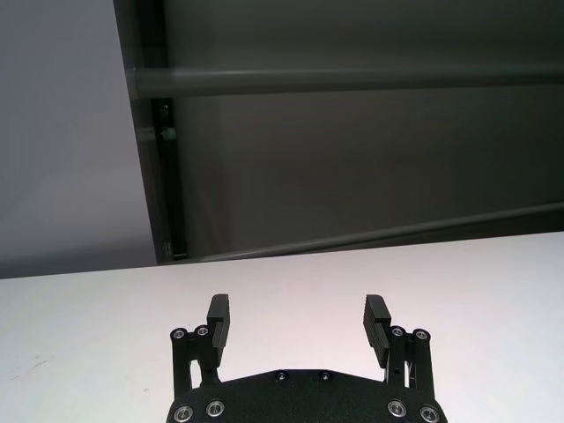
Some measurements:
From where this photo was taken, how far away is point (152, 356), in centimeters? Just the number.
29.2
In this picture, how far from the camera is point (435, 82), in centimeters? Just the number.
70.0
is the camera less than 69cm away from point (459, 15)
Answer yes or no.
No.
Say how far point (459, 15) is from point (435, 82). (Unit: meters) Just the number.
0.341
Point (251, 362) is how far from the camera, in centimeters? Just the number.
28.4
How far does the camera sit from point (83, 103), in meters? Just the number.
0.408
